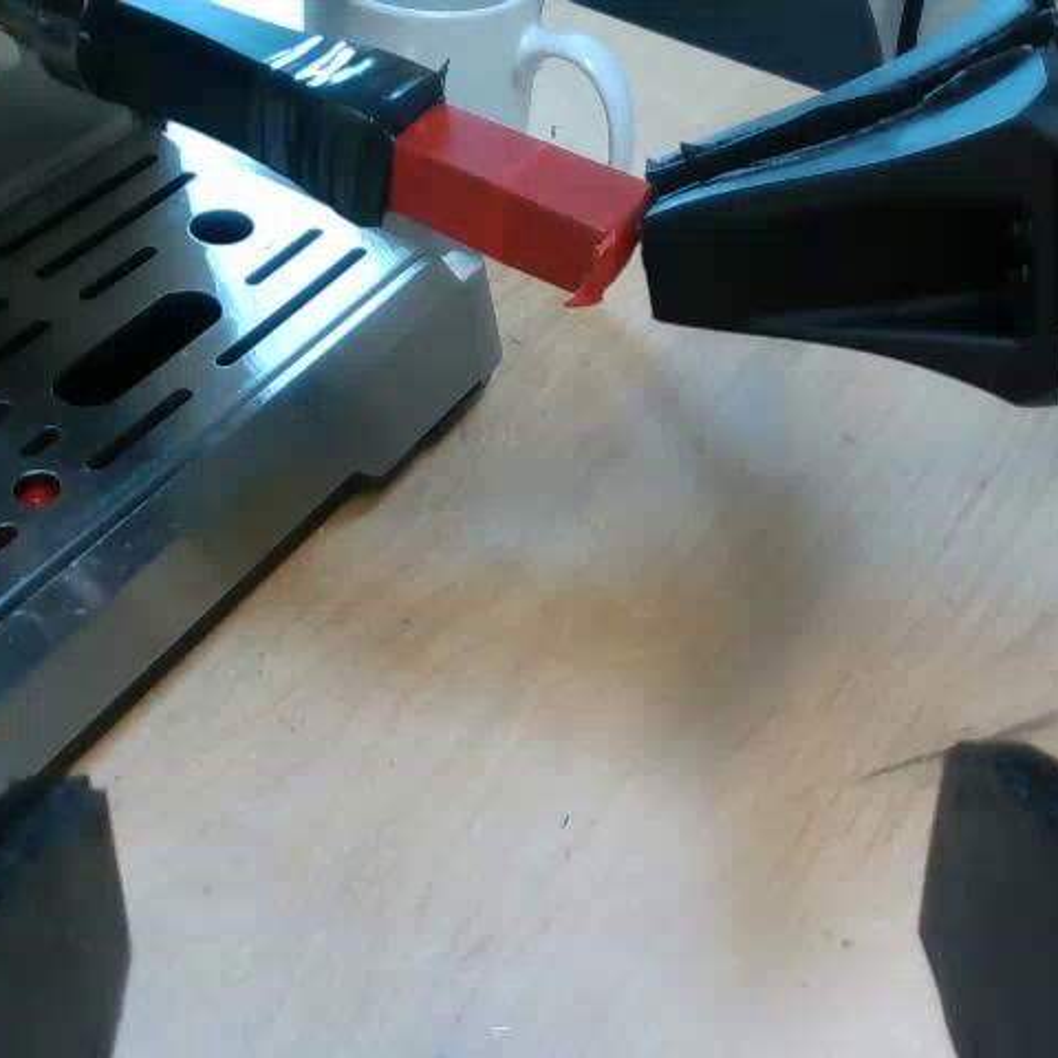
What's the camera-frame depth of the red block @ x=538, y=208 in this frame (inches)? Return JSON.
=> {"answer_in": 9.2}
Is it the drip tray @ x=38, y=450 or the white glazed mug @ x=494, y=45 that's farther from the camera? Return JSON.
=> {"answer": "white glazed mug"}
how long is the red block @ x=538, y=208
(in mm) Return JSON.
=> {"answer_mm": 46}
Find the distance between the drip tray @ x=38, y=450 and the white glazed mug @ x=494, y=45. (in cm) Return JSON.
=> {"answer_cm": 20.7}
